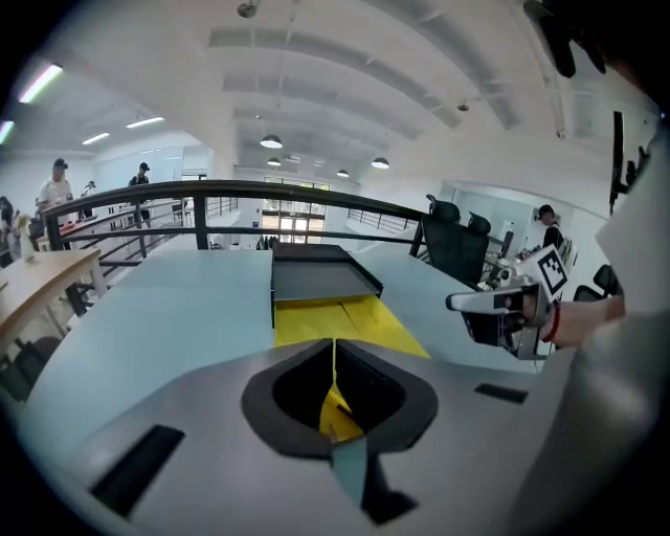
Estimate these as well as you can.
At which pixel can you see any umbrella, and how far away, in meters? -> can't see any umbrella
